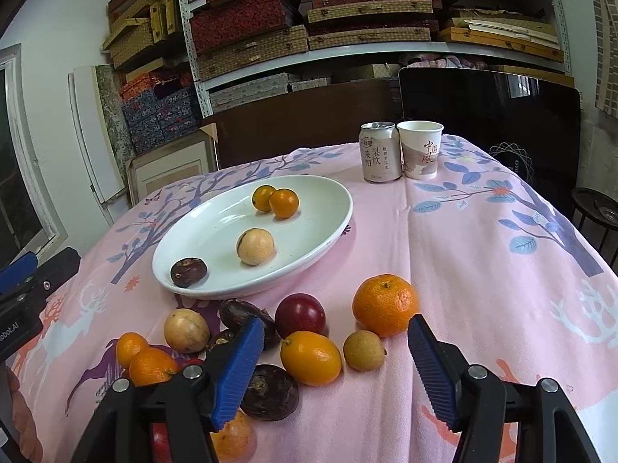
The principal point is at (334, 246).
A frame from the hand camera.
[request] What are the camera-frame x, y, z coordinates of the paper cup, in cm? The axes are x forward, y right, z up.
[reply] (34.7, 12.1, 16.6)
